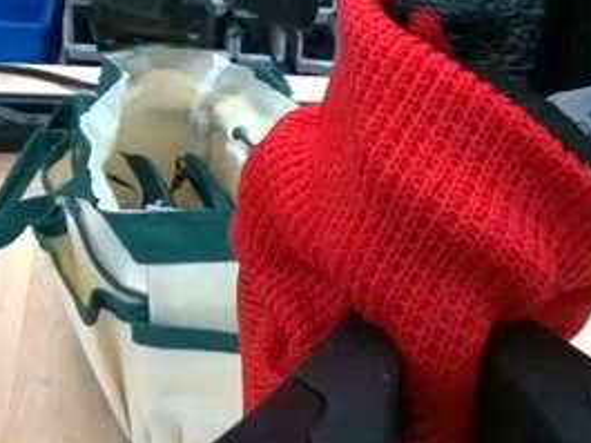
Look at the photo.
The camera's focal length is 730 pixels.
[INFO] sensor-to-point (x=371, y=156) distance: 88 millimetres
[INFO] sensor-to-point (x=502, y=214) distance: 84 millimetres
[INFO] sensor-to-point (x=166, y=221) distance: 277 millimetres
[INFO] sensor-to-point (x=172, y=401) distance: 313 millimetres
[INFO] sensor-to-point (x=442, y=243) distance: 85 millimetres
[INFO] sensor-to-point (x=536, y=399) distance: 68 millimetres
